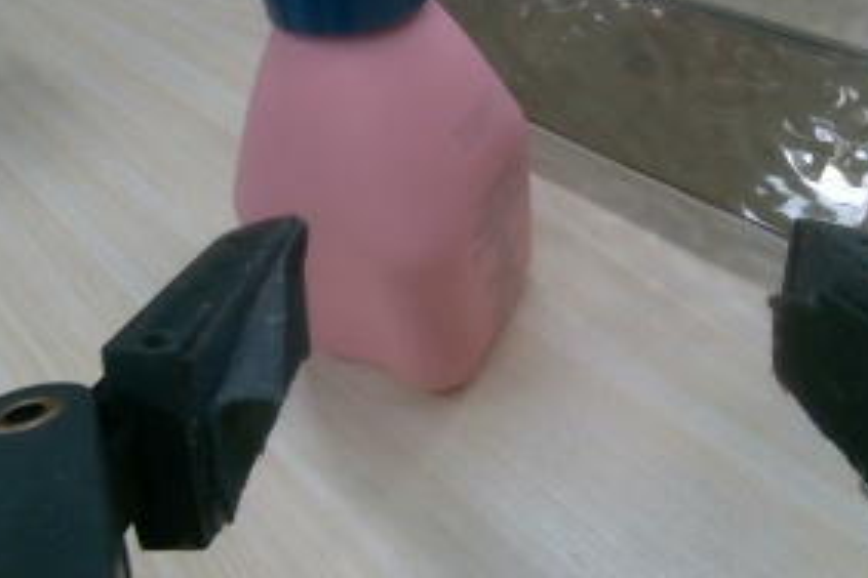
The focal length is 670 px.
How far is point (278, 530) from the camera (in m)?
0.179
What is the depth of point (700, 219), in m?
0.254
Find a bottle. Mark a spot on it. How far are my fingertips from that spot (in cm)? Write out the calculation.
Where the fingertips would meet: pixel (532, 248), depth ~ 11.2 cm
Bottle: pixel (386, 133), depth ~ 14.8 cm
Forward = object depth - fingertip depth = 14.8 - 11.2 = 3.6 cm
Right of the fingertips ~ -2.9 cm
Down from the fingertips ~ -2.3 cm
Distance = sqrt(forward**2 + right**2 + down**2) = sqrt(3.6**2 + (-2.9)**2 + (-2.3)**2) = 5.2 cm
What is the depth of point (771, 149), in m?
0.222
